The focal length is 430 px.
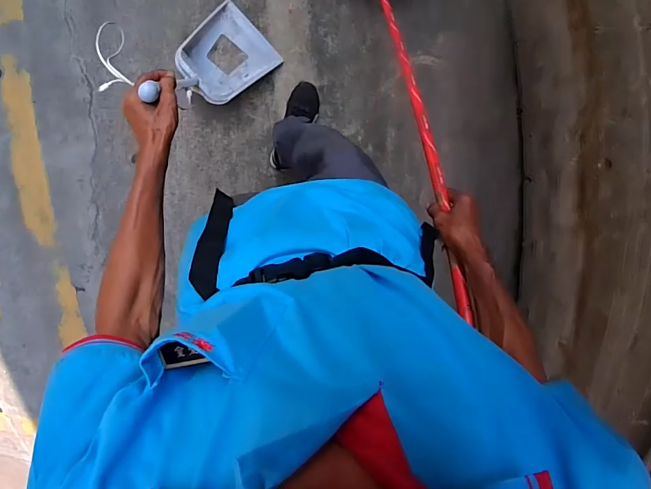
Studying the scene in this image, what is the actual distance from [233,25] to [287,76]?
0.24 meters

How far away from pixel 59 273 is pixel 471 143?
60.09 inches

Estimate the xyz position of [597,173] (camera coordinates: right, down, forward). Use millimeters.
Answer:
(774, -156, 1002)

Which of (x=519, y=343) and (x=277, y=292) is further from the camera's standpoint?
(x=519, y=343)

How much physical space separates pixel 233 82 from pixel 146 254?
2.969 ft

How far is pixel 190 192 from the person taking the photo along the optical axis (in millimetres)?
1324

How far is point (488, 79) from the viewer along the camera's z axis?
1.30m

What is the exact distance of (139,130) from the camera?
0.49 metres

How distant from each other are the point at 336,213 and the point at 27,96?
4.094 ft

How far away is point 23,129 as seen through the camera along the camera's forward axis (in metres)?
1.13

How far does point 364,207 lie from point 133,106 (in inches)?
13.08

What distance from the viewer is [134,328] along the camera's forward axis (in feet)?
1.35

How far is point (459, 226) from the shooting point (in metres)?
0.59

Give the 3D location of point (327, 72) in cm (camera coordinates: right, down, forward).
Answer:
(1.7, -53.6, 125.6)

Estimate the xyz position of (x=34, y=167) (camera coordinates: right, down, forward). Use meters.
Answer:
(-0.990, -0.233, 1.186)

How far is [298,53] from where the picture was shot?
4.019 feet

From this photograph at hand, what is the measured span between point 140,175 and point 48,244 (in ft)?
3.58

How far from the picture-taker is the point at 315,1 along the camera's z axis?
46.69 inches

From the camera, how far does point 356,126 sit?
1.31 metres
